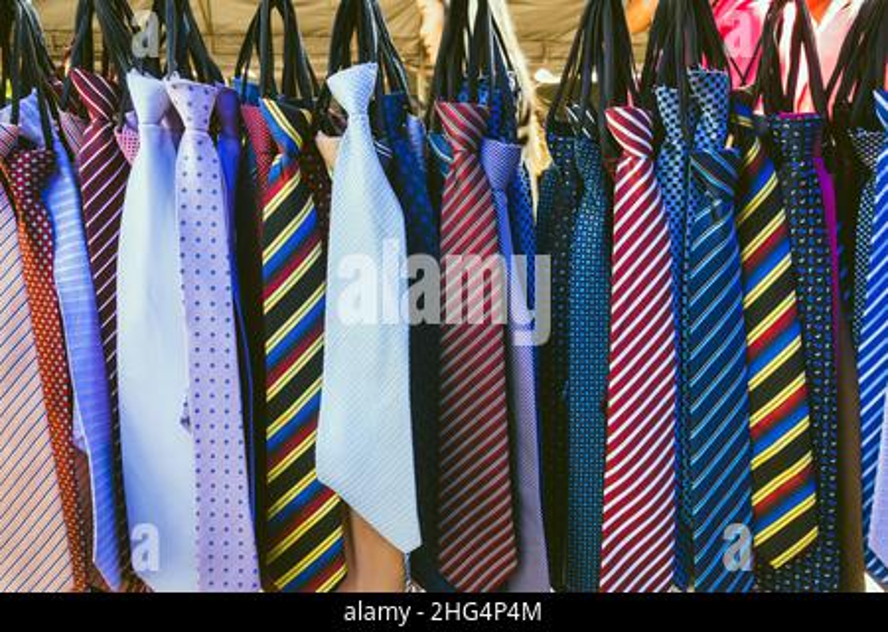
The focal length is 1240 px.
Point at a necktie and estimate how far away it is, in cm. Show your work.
Position in the image: (156, 358)
Edge pixels: (145, 78), (160, 591)
Size in the image = √((160 − 145)² + (591 − 78)²) = 513 px
Physical size ≈ 49.3 cm
Distance = focal length × physical size / size in the image = 1240 × 49.3 / 513 = 119.2 cm
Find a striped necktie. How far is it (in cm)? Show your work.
Position in the image: (103, 236)
Edge pixels: (95, 74), (123, 563)
Size in the image = √((123 − 95)² + (563 − 74)²) = 490 px
Physical size ≈ 47.7 cm
Distance = focal length × physical size / size in the image = 1240 × 47.7 / 490 = 120.7 cm
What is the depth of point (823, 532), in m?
1.220
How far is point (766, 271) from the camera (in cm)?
119.5
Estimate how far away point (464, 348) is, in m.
1.207
